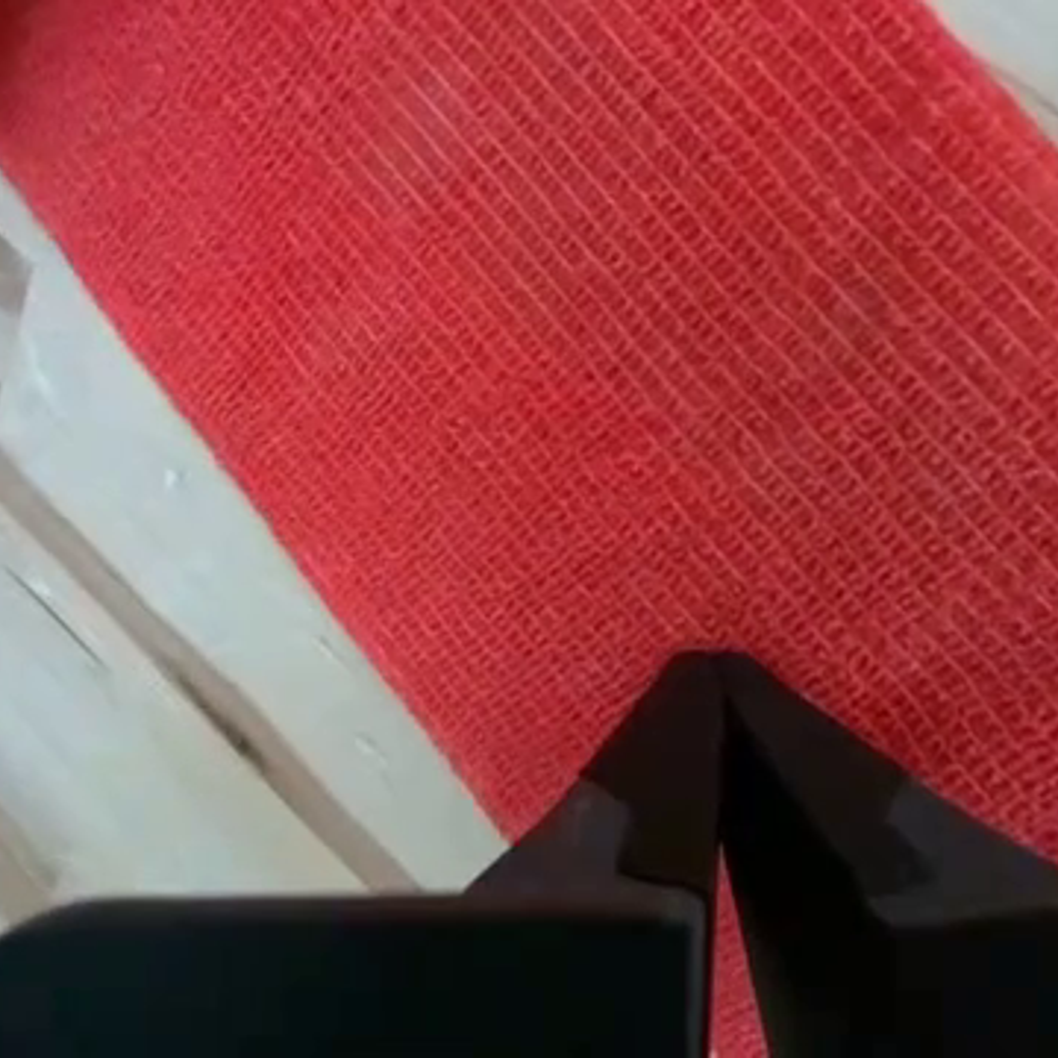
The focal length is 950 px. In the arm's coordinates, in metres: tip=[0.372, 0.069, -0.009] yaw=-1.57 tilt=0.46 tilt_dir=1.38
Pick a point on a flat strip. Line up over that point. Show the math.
Flat strip: pixel (909, 592)
Where the gripper would land: (724, 695)
Error right in the picture ≈ 0.019 m
Error up in the picture ≈ 0.015 m
Picture right, in the arm's axes = (cos(yaw), sin(yaw)) = (cos(-1.57), sin(-1.57)) = (0.001, -1.000)
Picture up, in the arm's axes = (-sin(yaw), cos(yaw)) = (1.000, 0.001)
Move = error right × picture right + error up × picture up = 0.019 × (0.001, -1.000) + 0.015 × (1.000, 0.001) = (0.015, -0.019) m
New position = tip + move = (0.372, 0.069) + (0.015, -0.019) = (0.387, 0.050) m
Length of the move = √(0.015² + (-0.019)²) = 0.024 m
Lined up already (within 0.02 m)? 0.024 ≥ 0.02, so no
